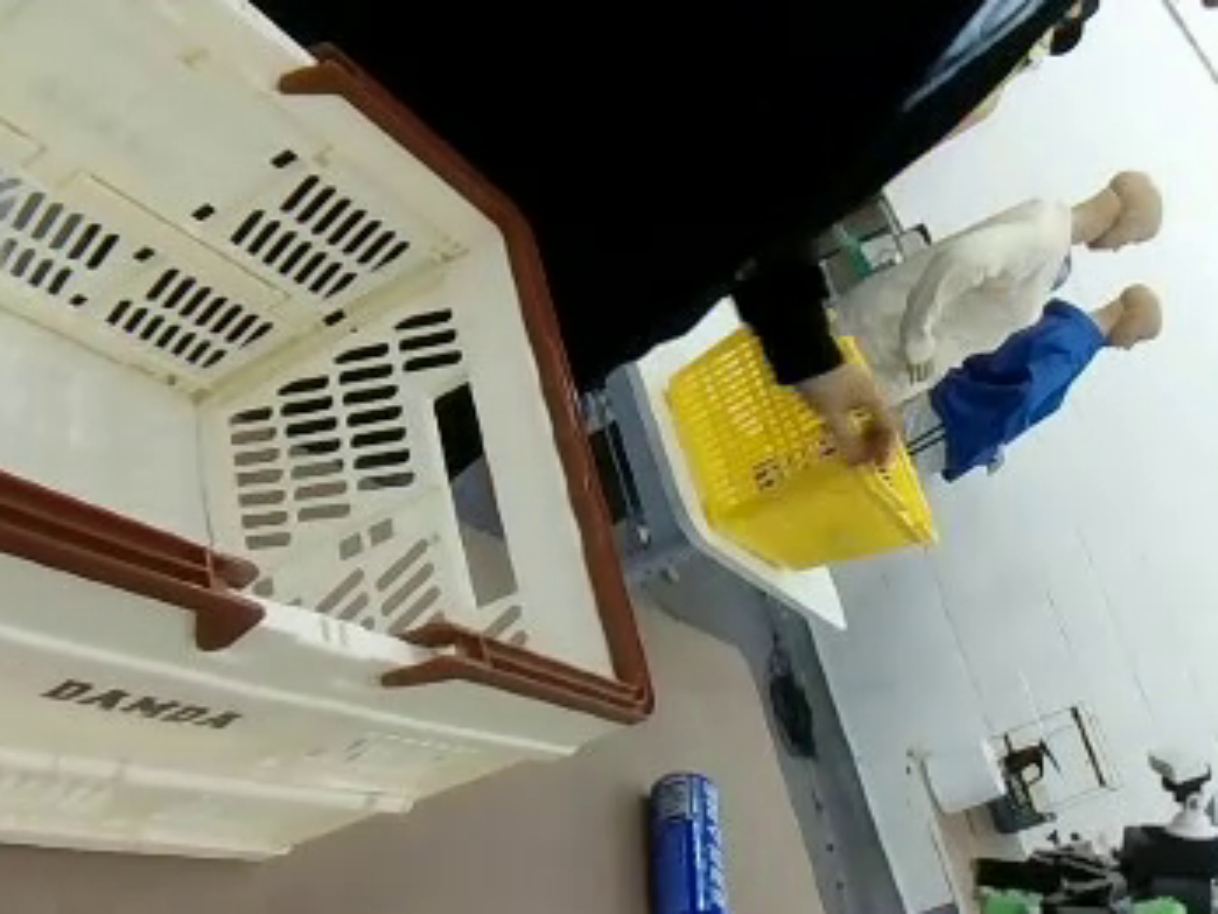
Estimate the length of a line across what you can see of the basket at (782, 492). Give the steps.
Physical size ~ 32.7 cm
Opposite edges: (672, 383), (886, 547)
Size in pixels = sqrt((886 - 672)**2 + (547 - 383)**2) = 270 px
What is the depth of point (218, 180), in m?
0.478
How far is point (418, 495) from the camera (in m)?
0.555
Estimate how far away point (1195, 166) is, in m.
4.465
